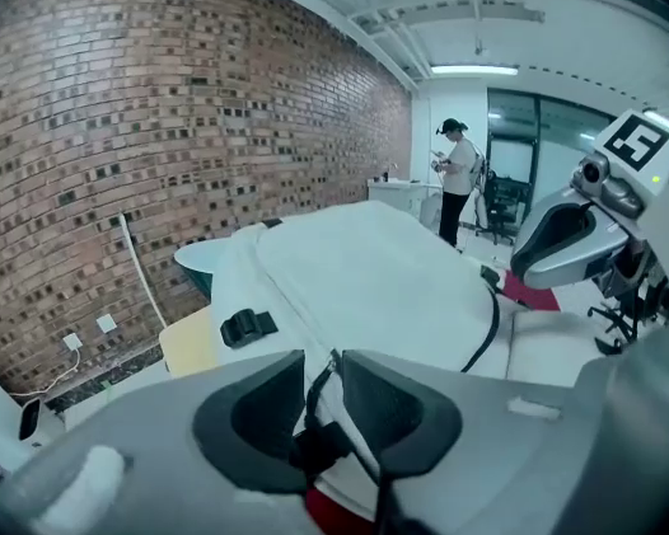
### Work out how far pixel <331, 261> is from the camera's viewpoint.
23.1 centimetres.

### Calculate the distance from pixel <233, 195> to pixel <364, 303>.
114.3 centimetres.

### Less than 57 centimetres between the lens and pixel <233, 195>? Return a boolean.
False

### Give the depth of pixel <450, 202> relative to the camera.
189.2 centimetres.

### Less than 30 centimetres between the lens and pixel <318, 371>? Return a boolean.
True

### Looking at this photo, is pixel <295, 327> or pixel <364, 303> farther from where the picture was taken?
Pixel <364, 303>.

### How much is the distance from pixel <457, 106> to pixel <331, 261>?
409.5 centimetres.

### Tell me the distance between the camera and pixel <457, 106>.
238.1 centimetres.

